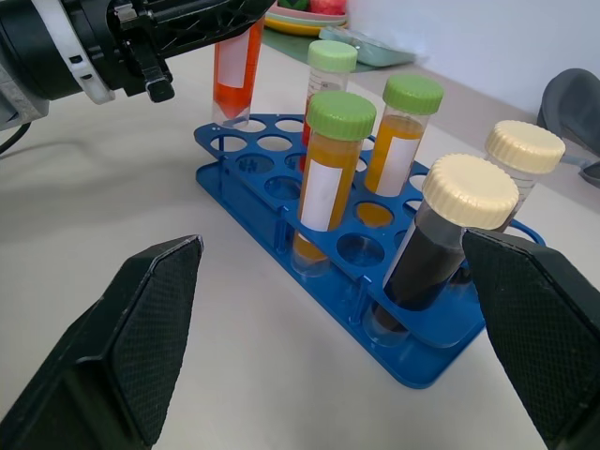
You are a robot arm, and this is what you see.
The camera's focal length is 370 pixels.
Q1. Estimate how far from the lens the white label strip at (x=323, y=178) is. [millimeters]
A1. 200 millimeters or so.

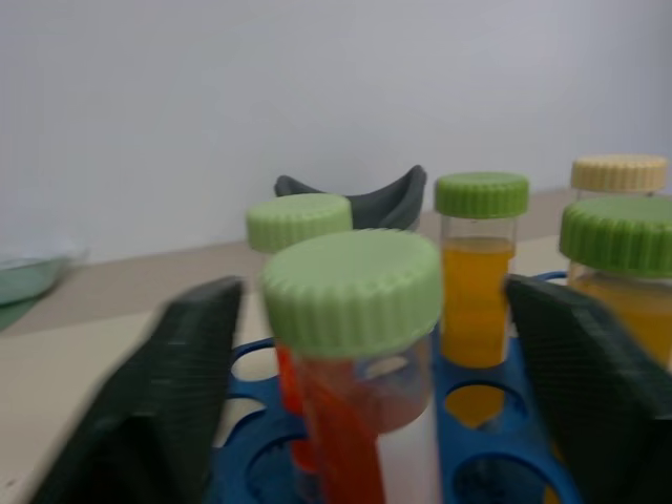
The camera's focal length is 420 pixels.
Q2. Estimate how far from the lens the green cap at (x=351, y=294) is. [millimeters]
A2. 66 millimeters or so.

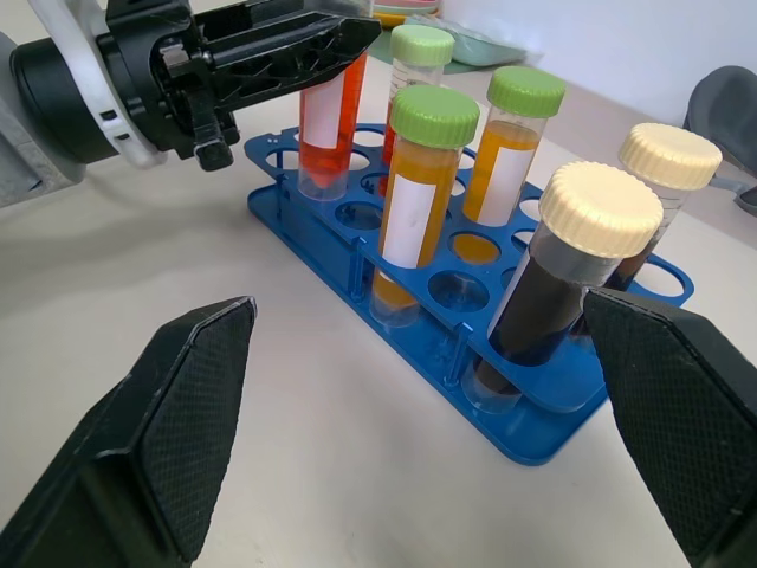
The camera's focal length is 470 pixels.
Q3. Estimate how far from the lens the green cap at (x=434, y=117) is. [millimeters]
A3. 173 millimeters or so.

